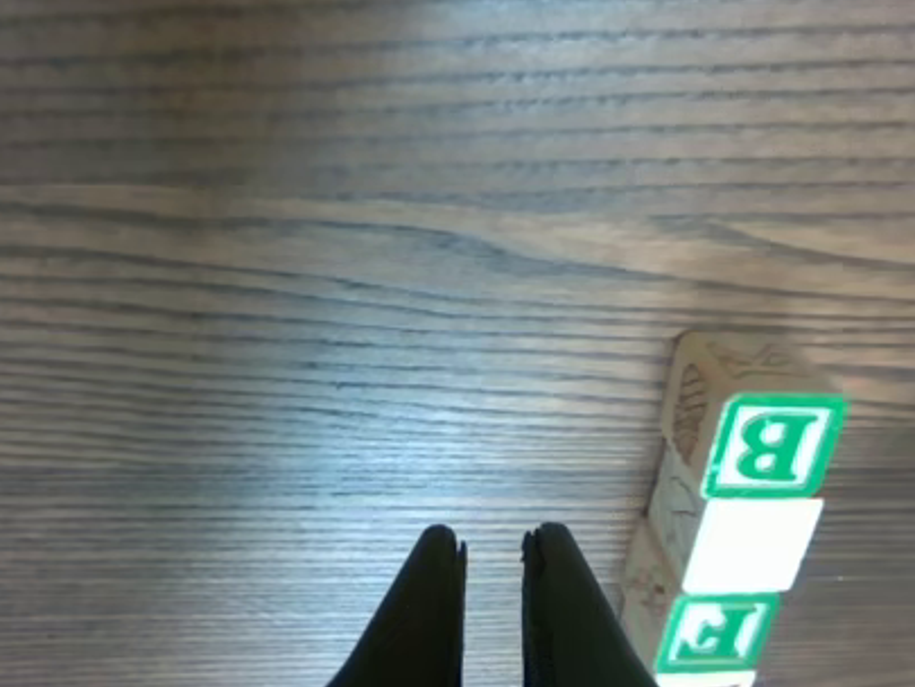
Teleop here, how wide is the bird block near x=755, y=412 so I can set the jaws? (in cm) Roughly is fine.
4 centimeters
